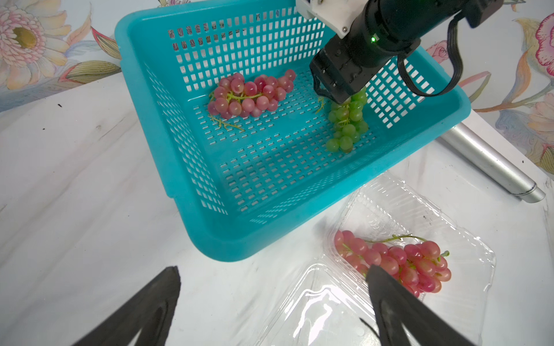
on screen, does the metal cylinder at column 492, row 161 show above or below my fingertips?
The metal cylinder at column 492, row 161 appears above the fingertips in the 2D image.

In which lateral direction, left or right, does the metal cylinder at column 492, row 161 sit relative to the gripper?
Pretty sure it's right.

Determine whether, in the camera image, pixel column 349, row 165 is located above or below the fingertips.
Pixel column 349, row 165 appears above the fingertips in the camera image.

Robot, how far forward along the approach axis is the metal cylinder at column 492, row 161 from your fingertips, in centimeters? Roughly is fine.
22 cm in the pointing direction.

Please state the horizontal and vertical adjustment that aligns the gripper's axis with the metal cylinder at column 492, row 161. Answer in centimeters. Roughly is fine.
Move 36 cm right and 5 cm down.

